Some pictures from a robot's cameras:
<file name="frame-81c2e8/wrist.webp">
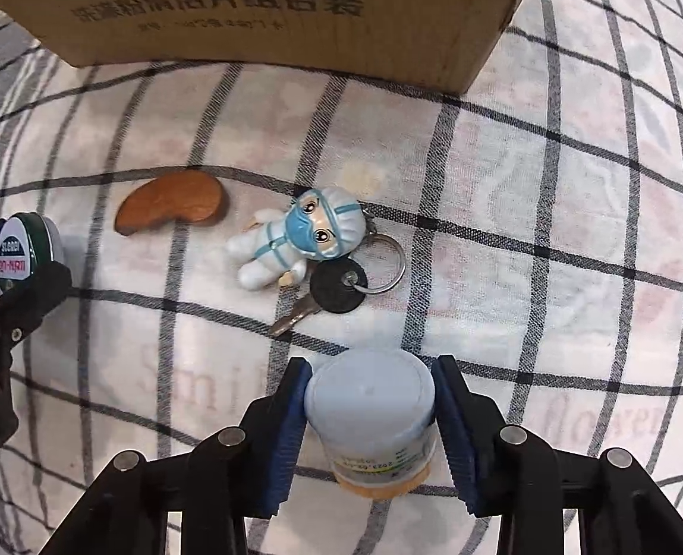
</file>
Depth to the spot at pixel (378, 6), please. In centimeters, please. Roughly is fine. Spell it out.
nine centimetres
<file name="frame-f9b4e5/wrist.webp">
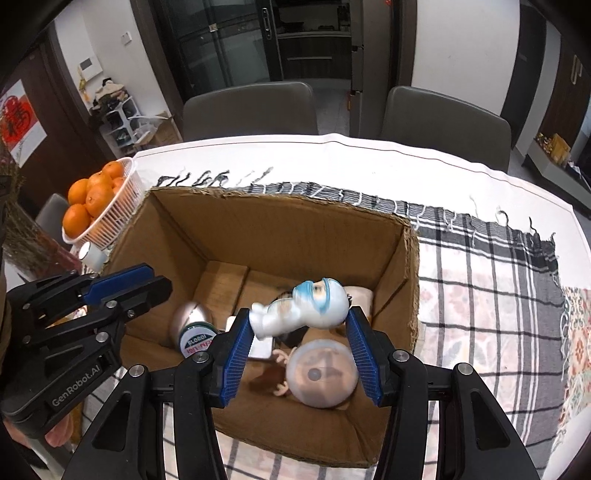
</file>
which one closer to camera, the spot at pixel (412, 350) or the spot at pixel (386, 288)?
the spot at pixel (412, 350)
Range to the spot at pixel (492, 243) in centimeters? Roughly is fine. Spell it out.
twenty-eight centimetres
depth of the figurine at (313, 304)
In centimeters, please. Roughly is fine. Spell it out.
ten centimetres
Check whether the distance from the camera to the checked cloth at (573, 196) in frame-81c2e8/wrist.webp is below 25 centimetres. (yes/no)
yes
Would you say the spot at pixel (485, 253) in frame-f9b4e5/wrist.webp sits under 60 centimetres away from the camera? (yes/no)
yes
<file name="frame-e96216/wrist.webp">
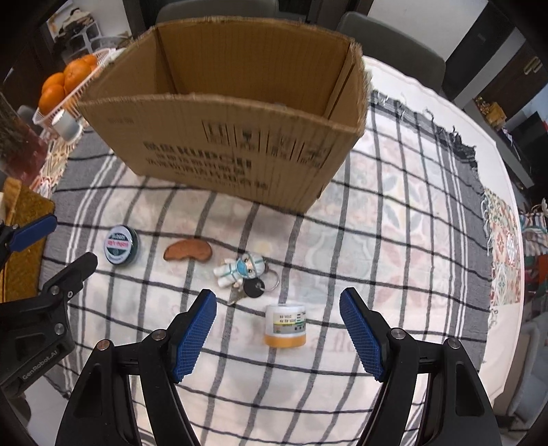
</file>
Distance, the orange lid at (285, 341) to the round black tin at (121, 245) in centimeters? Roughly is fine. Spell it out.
twenty centimetres
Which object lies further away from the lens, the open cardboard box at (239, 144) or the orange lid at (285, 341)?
the orange lid
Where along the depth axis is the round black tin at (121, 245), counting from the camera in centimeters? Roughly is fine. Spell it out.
nineteen centimetres
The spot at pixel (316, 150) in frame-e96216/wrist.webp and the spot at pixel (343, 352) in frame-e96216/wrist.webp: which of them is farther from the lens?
the spot at pixel (343, 352) in frame-e96216/wrist.webp
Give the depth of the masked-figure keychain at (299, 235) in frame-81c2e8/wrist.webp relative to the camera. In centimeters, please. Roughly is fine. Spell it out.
twelve centimetres
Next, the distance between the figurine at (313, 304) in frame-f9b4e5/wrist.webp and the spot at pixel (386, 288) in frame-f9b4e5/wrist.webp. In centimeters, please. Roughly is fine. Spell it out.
ten centimetres
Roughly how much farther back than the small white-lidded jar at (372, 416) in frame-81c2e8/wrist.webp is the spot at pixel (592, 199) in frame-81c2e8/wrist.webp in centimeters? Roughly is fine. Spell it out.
four centimetres
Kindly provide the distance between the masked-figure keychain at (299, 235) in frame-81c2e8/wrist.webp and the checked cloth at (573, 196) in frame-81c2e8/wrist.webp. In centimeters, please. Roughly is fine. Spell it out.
twelve centimetres
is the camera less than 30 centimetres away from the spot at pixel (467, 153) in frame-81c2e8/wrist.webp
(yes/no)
yes
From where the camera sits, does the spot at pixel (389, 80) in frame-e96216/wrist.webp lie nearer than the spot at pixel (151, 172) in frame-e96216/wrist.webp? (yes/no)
no
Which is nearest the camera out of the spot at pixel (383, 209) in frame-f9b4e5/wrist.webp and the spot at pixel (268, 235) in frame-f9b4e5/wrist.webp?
the spot at pixel (268, 235) in frame-f9b4e5/wrist.webp
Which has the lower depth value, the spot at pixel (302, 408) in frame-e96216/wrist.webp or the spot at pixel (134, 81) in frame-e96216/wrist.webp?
the spot at pixel (134, 81) in frame-e96216/wrist.webp
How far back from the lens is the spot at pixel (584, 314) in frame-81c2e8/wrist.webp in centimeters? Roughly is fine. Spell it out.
fourteen centimetres
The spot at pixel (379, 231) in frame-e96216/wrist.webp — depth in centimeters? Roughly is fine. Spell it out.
twenty-five centimetres
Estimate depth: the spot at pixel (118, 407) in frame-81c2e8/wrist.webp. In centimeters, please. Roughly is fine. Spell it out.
fifteen centimetres
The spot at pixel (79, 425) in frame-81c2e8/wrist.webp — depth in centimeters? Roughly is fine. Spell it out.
fifteen centimetres
